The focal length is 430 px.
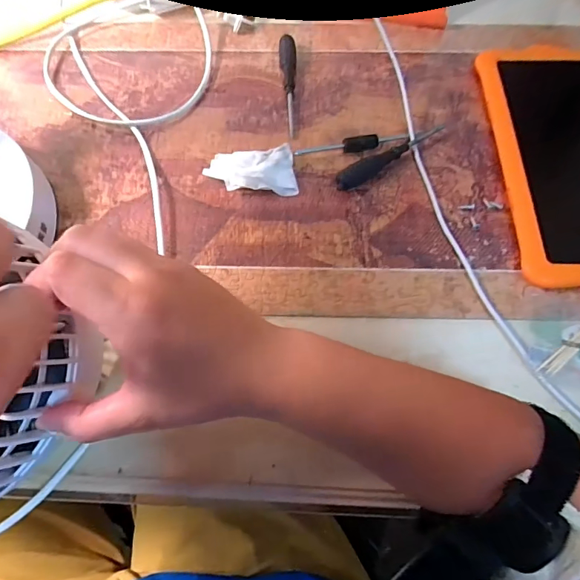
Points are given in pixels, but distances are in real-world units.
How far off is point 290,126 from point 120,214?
176mm

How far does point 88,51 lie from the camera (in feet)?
1.486

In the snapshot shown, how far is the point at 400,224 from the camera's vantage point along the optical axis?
0.362 m

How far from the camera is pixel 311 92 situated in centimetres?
42.6

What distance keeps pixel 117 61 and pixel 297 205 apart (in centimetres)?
26.2

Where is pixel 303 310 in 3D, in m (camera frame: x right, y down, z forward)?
(0.011, 0.016, 0.331)

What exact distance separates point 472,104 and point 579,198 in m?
0.204

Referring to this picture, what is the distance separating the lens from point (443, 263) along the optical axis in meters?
0.344

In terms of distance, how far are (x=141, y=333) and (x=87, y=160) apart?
278 mm

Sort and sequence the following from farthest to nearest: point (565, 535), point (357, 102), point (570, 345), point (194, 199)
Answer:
1. point (357, 102)
2. point (194, 199)
3. point (570, 345)
4. point (565, 535)

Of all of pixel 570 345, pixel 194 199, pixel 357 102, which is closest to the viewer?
pixel 570 345

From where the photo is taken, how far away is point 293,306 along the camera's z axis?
33.4cm

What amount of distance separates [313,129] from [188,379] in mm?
294

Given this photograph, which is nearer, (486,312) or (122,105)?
(486,312)

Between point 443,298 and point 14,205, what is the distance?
1.121 feet

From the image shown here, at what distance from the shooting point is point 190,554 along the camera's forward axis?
0.400m

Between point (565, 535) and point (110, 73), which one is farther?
point (110, 73)

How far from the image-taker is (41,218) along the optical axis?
35.6 centimetres

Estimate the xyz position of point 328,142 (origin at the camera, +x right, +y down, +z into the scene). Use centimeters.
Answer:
(3.6, -13.8, 39.7)

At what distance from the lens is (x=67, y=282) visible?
0.179 m

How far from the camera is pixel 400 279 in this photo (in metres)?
0.340

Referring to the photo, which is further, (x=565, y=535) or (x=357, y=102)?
(x=357, y=102)

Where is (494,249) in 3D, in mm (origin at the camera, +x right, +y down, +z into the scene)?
(168, -33, 349)
